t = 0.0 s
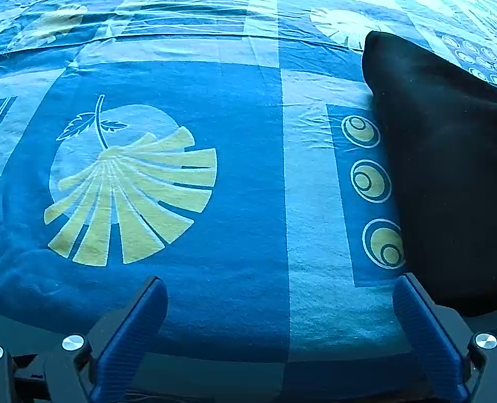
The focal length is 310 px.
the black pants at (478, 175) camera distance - 176 mm
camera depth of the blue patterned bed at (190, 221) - 192 mm
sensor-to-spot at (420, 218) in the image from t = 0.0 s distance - 182 mm
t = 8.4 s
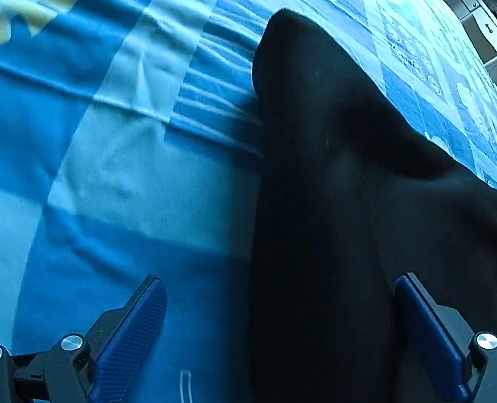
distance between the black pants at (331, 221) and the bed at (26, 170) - 124 mm
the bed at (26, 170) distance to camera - 103 mm
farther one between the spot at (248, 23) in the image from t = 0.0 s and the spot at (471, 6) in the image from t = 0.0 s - the spot at (471, 6) in the image from t = 0.0 s
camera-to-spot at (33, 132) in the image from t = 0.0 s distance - 223 mm
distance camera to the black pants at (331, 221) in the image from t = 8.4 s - 117 mm
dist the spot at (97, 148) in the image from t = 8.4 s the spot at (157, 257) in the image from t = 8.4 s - 53 mm
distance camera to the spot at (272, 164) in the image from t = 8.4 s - 136 mm
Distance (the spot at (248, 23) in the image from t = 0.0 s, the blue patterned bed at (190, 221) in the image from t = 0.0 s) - 265 mm
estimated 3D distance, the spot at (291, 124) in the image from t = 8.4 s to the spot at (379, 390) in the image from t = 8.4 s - 117 mm
